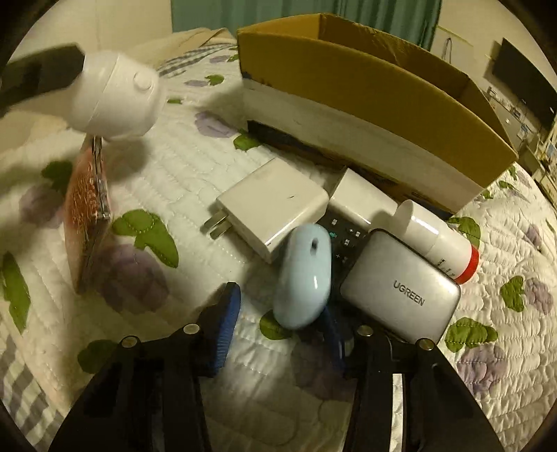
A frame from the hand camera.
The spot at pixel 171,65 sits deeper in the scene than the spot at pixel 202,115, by 119 millimetres.
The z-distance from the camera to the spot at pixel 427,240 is 97 millimetres.
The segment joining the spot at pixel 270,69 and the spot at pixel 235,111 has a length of 94 millimetres.
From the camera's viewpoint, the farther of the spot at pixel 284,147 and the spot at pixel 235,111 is the spot at pixel 235,111.
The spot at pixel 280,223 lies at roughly 110 millimetres from the camera.
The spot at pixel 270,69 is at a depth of 105 millimetres.
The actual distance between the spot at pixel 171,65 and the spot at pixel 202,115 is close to 291 millimetres.
